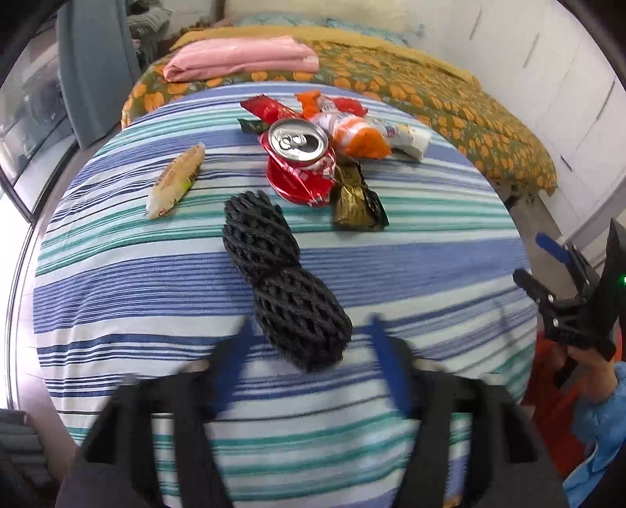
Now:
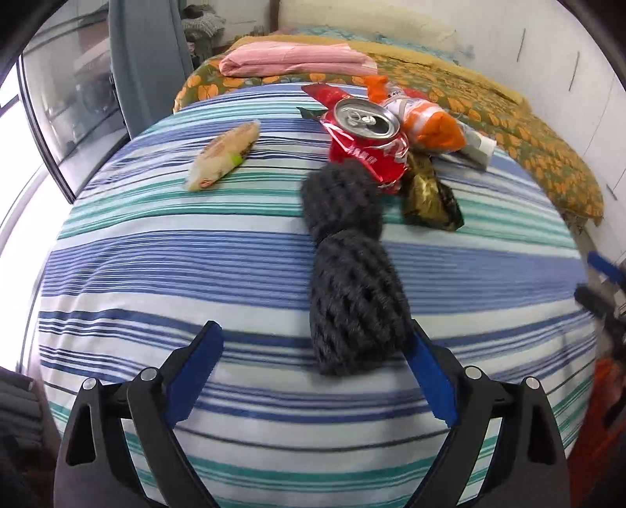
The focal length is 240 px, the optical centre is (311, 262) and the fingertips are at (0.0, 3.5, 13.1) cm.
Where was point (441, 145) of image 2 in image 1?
[367, 156]
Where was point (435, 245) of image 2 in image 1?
[362, 246]
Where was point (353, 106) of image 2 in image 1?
[287, 126]
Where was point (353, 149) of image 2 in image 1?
[287, 167]
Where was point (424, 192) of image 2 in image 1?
[349, 202]
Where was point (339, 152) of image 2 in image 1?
[276, 169]
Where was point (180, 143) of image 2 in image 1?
[133, 166]
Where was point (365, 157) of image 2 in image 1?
[298, 174]
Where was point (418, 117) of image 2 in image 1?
[345, 133]
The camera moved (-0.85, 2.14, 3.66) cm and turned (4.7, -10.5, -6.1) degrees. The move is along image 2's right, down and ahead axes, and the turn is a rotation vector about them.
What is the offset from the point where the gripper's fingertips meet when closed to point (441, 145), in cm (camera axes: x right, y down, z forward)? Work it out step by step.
In image 1: (367, 156)
Lens distortion: too large to triangulate
Depth by eye ~ 15.6 cm
Right of the camera ~ 10.5 cm
Down from the camera ~ -9.4 cm
From the fingertips = (right, down, depth) - fingertips = (10.5, -9.4, 15.6) - (0.0, 3.5, 13.1) = (10.5, -12.9, 2.5) cm
Between the fingers? no
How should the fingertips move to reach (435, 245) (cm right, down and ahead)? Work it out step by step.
In image 1: (362, 246)
Lens distortion: large, but it has little effect on this depth
Without the rotation = (362, 246) rotated by (-4.7, 10.5, 6.1) degrees = (411, 274)
Disparity in y = 274 - 245 = 29 px
Pixels from centre = 274 - 262 = 12 px
Depth = (focal length * move down - pixels from centre * move ahead) / disparity = (240 * 2.14 - 12 * 3.66) / 29 = (513.6 - 43.92) / 29 = 469.68 / 29 = 16.2 cm
Right of the camera ~ 9.2 cm
Down from the camera ~ -1.3 cm
From the fingertips = (right, down, depth) - fingertips = (9.2, -1.3, 16.2) - (0.0, 3.5, 13.1) = (9.2, -4.8, 3.1) cm
Between the fingers? no
